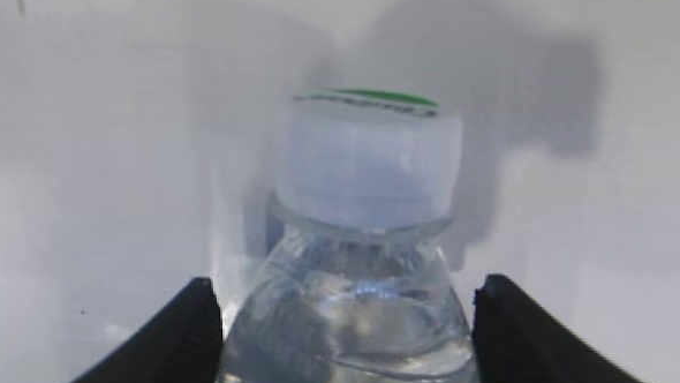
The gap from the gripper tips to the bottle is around 3 centimetres.
